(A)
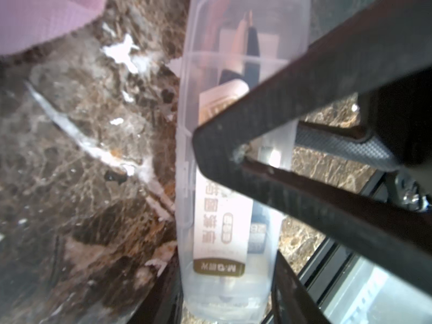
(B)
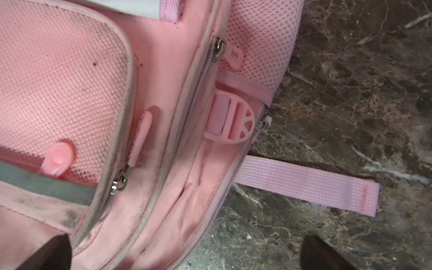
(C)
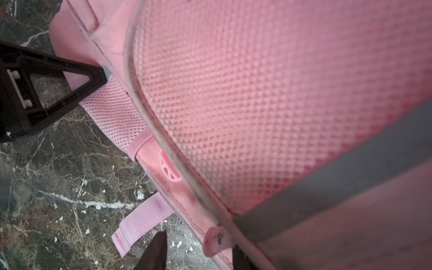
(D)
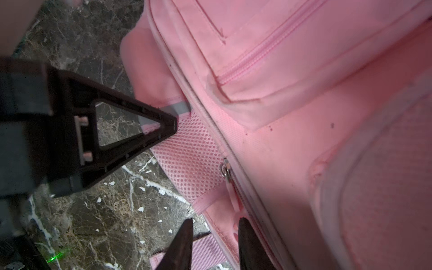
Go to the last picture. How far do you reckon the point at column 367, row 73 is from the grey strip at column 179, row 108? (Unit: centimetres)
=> Estimated: 12.2 cm.
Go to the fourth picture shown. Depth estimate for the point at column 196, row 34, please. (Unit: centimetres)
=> The depth is 10.4 cm.
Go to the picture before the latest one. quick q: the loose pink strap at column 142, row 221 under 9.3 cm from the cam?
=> No
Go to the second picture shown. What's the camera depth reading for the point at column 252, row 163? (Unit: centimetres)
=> Estimated at 21.9 cm.
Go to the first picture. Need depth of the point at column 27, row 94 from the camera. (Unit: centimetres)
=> It's roughly 6.7 cm from the lens.
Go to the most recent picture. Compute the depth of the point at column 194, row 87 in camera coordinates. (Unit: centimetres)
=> Somewhere near 11.1 cm.
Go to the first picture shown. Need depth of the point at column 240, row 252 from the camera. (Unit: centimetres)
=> I'd estimate 7.5 cm.
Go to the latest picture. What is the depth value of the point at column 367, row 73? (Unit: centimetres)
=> 6.6 cm or so.
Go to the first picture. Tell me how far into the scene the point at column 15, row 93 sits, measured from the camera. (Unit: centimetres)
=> About 6.5 cm.
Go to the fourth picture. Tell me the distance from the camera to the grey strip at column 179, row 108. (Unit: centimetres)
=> I'd estimate 13.8 cm.
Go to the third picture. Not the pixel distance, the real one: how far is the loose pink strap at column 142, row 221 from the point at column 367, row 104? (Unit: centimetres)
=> About 20.3 cm.
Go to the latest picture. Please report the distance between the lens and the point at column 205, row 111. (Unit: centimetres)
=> Close to 11.2 cm.
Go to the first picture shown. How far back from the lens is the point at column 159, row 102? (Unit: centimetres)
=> The point at column 159, row 102 sits about 8.3 cm away.
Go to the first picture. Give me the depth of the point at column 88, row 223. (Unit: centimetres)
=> It's roughly 8.1 cm from the lens.
